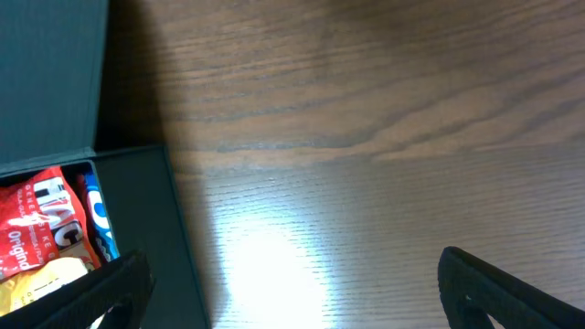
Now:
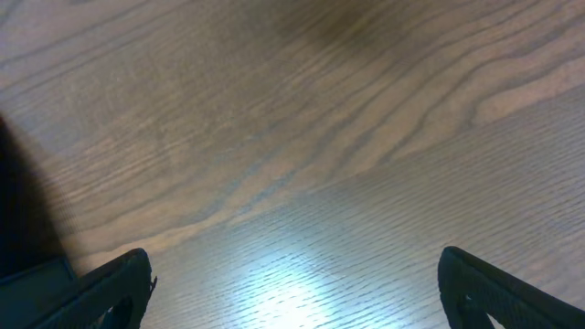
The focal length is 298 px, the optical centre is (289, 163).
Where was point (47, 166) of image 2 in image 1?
[170, 32]
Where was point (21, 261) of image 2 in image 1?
[108, 136]
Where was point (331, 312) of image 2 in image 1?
hidden
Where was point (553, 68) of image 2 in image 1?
out of view
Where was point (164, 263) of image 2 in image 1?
[285, 182]
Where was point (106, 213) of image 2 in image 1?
[230, 108]
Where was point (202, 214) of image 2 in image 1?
[348, 140]
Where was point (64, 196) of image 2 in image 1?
[181, 74]
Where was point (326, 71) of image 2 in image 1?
[556, 17]
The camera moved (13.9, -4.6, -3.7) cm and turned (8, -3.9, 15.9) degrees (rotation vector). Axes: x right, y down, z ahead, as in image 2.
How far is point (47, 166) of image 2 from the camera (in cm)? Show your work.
Match in image 1: (170, 32)
Lens distortion: small
Corrected for the turn = (170, 32) rotated by (-8, 3.9, -15.9) degrees = (174, 113)
Shift in x = 174 − 47 = 127 px
Pixels from centre = 174 − 289 = -115 px
Depth = (focal length × move right − pixels from centre × move ahead) ÷ shift = (298 × 13.9 − (-115) × (-3.7)) ÷ 127 = (4142.2 − 425.5) ÷ 127 = 3716.7 ÷ 127 = 29.3 cm
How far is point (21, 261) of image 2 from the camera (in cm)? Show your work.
Match in image 1: (108, 136)
Lens distortion: small
Corrected for the turn = (108, 136) rotated by (-8, 3.9, -15.9) degrees = (138, 224)
Shift in x = 138 − 21 = 117 px
Pixels from centre = 138 − 289 = -151 px
Depth = (focal length × move right − pixels from centre × move ahead) ÷ shift = (298 × 13.9 − (-151) × (-3.7)) ÷ 117 = (4142.2 − 558.7) ÷ 117 = 3583.5 ÷ 117 = 30.6 cm
